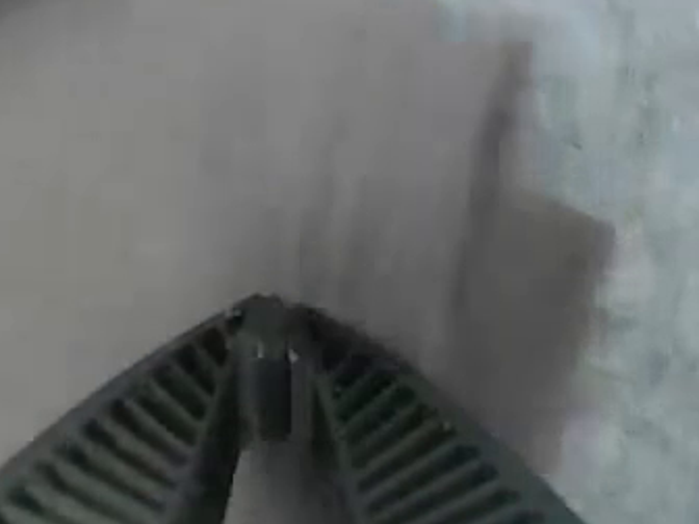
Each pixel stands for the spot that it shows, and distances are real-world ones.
d(the spot at (271,298), the spot at (577,159)) = 5.2 cm
sensor-to-spot at (138,15) distance = 13.3 cm
true distance the spot at (28,211) to the spot at (138,15) = 3.2 cm
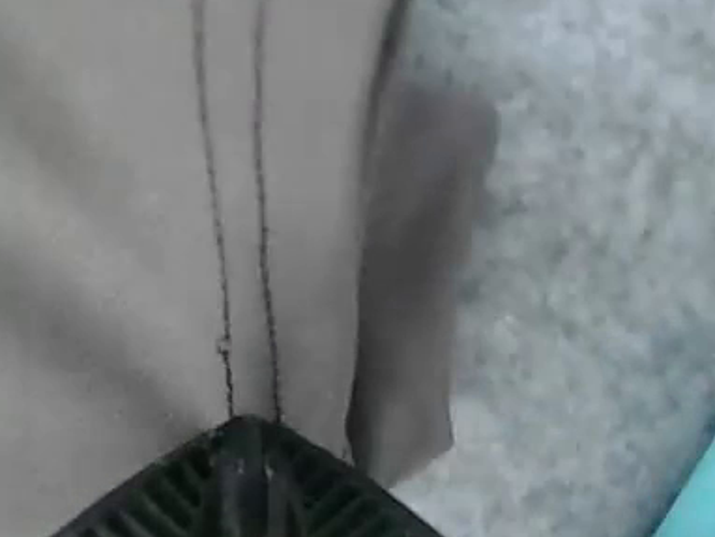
d(the spot at (459,40), the spot at (654,536)) = 8.7 cm
sensor-to-spot at (459,40) distance = 11.7 cm
true distance the spot at (120,455) to the spot at (493,304) = 6.2 cm
